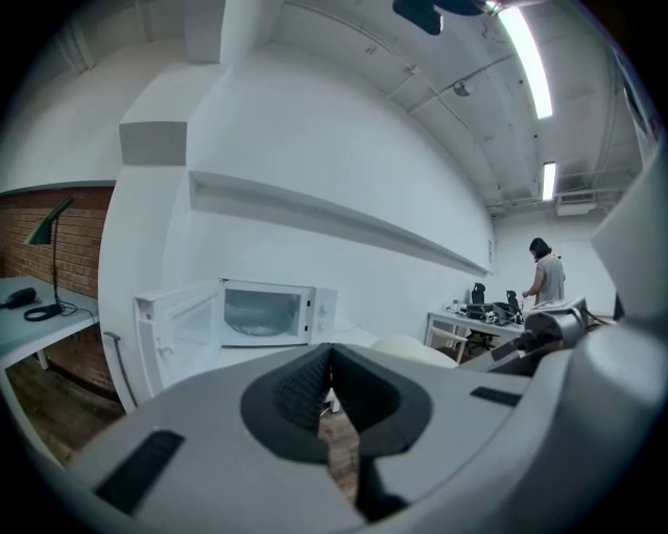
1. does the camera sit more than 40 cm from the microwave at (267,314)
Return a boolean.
true
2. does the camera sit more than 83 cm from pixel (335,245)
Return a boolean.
true
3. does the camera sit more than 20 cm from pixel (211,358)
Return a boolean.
true
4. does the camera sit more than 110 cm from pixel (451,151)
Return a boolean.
true
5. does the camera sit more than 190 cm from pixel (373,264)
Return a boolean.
false
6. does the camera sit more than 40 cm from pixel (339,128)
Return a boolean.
true
